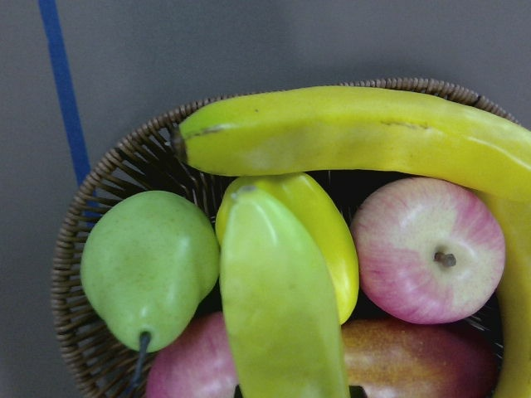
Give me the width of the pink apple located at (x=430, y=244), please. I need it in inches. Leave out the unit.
3.0
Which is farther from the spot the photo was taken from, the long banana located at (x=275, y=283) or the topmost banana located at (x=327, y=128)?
topmost banana
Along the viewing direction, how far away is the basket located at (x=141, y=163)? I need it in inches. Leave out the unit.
8.7
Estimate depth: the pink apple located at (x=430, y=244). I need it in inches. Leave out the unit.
7.6
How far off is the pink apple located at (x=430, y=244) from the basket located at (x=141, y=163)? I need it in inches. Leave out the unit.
6.4
